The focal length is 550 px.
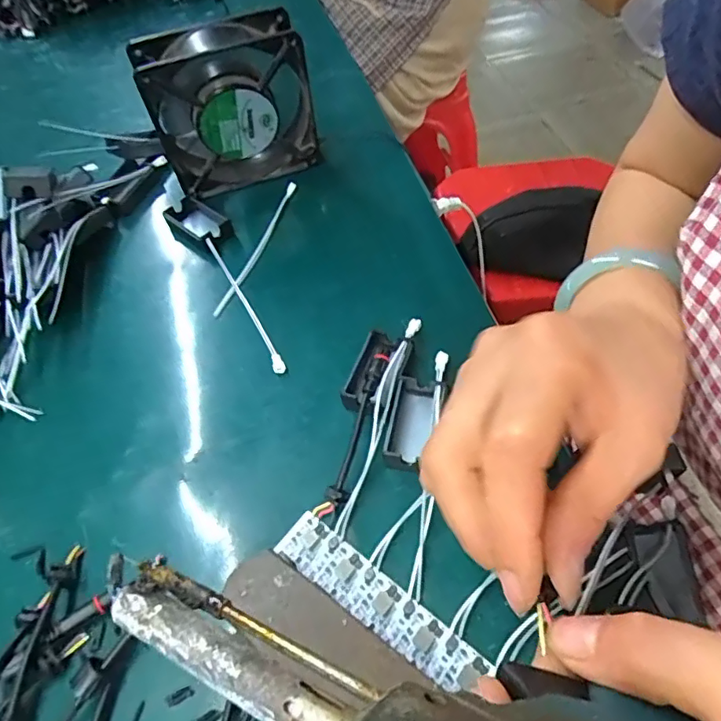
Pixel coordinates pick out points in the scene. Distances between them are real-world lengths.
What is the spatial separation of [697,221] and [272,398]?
0.810ft

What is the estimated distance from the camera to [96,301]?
1.342 ft

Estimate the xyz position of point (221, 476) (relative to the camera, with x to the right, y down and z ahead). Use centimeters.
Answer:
(-7.9, 6.6, 31.9)

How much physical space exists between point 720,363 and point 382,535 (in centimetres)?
17.6

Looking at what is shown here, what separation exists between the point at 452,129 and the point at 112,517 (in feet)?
3.414

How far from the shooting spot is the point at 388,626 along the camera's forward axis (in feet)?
0.861

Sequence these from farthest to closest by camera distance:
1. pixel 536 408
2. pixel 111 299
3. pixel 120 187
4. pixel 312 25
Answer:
pixel 312 25, pixel 120 187, pixel 111 299, pixel 536 408

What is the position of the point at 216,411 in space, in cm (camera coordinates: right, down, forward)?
(-8.9, 3.2, 34.4)

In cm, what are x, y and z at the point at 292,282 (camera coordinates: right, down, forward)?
(-5.0, -5.9, 40.8)

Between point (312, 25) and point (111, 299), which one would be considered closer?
point (111, 299)

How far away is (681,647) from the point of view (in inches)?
5.58

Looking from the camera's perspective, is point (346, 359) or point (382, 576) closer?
point (382, 576)

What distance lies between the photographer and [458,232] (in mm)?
709

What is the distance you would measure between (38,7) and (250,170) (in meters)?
0.514

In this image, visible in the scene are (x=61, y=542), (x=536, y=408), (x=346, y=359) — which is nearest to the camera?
(x=536, y=408)

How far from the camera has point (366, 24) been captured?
88.2 cm

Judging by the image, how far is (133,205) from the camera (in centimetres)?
46.7

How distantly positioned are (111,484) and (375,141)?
35.3cm

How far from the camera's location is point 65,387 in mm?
367

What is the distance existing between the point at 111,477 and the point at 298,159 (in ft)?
0.968

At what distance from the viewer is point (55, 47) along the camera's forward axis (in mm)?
714

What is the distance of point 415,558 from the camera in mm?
278

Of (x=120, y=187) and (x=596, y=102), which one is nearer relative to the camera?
(x=120, y=187)
